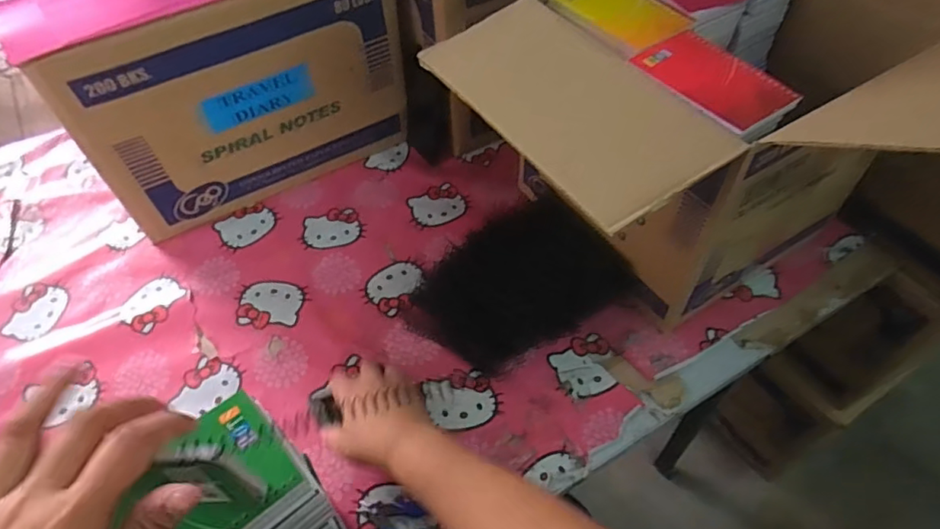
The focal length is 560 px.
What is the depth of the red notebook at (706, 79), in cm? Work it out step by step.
Opposite edges: (660, 42), (778, 121)
True span ≈ 12.8 cm
Apparent span = √((778 - 660)² + (121 - 42)²) = 142 px
Distance = focal length × true span / apparent span = 560 × 12.8 / 142 = 50.5 cm
